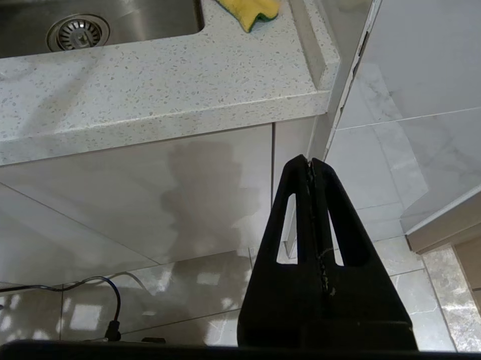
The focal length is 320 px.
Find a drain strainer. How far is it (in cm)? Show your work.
Pixel: (79, 31)
Edges: (47, 35), (108, 28)
Apparent size = sqrt((108 - 47)^2 + (35 - 28)^2) = 61 px
Real size: about 11.4 cm
Depth = focal length * real size / apparent size = 320 * 11.4 / 61 = 59.8 cm
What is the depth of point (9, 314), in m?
1.169
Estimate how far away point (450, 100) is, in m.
0.382
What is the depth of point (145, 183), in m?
0.487
